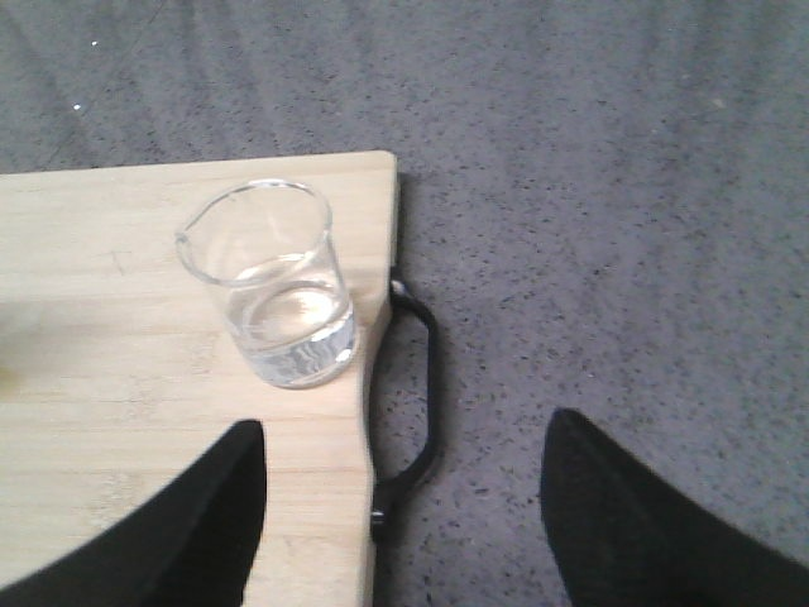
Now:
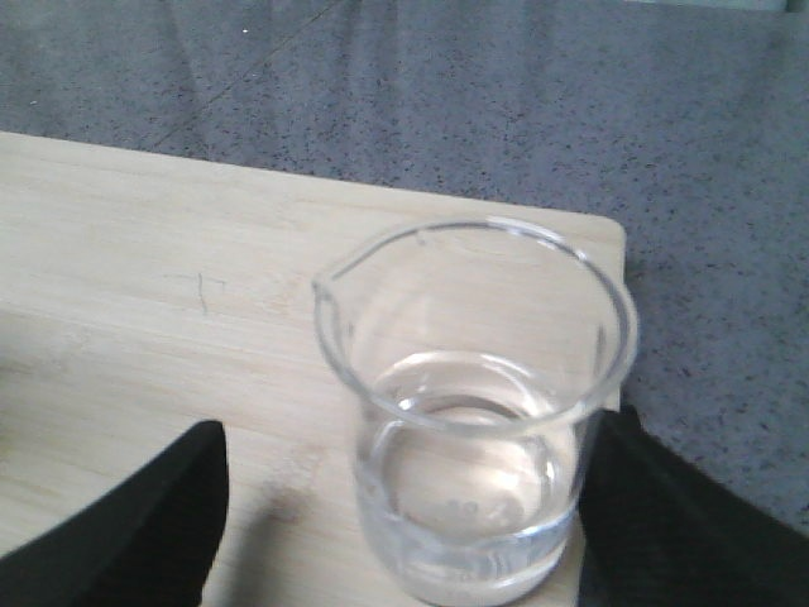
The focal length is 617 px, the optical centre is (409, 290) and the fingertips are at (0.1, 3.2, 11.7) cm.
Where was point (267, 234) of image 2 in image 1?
[152, 213]
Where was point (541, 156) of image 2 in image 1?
[349, 108]
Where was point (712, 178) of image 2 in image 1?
[468, 101]
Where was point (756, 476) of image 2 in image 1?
[478, 290]
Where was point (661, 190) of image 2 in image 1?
[433, 118]
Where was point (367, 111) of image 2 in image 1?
[212, 97]
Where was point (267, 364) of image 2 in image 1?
[171, 295]
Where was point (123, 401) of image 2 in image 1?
[85, 337]
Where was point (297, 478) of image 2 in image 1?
[204, 351]
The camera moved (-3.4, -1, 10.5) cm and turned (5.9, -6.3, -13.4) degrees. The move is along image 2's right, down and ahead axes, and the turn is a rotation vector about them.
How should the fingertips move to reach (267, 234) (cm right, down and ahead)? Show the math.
Match in image 1: (152, 213)
Lens distortion: small, but there's too little parallax to triangulate reliably
Estimated depth ≈ 21.4 cm
Right of the camera = (x - centre x) · depth / focal length = (267 - 409) · 21.4 / 617 = -4.9 cm
Down from the camera = (y - centre y) · depth / focal length = (234 - 290) · 21.4 / 617 = -1.9 cm
From the fingertips = (right, down, depth) - fingertips = (-4.9, -1.9, 21.4) - (0.1, 3.2, 11.7) = (-5.0, -5.1, 9.7) cm
Would closing now pinch that exact spot? no
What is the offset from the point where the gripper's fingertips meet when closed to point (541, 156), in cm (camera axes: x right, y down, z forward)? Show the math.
Match in image 1: (349, 108)
Lens distortion: small
Without the rotation = (349, 108) rotated by (-5.9, 6.3, 13.4) degrees = (452, 174)
Disparity in x = 452 - 541 = -89 px
Pixels from centre = 452 - 409 = 43 px
Depth = (focal length · move right - pixels from centre · move ahead) / disparity = (617 · (-3.4) - 43 · 10.5) / (-89) = (-2097.8 - 451.5) / (-89) = -2549.3 / (-89) = 28.6 cm
Right of the camera = (x - centre x) · depth / focal length = (541 - 409) · 28.6 / 617 = 6.1 cm
Down from the camera = (y - centre y) · depth / focal length = (156 - 290) · 28.6 / 617 = -6.2 cm
From the fingertips = (right, down, depth) - fingertips = (6.1, -6.2, 28.6) - (0.1, 3.2, 11.7) = (6.0, -9.4, 16.9) cm
Would closing now pinch that exact spot? no
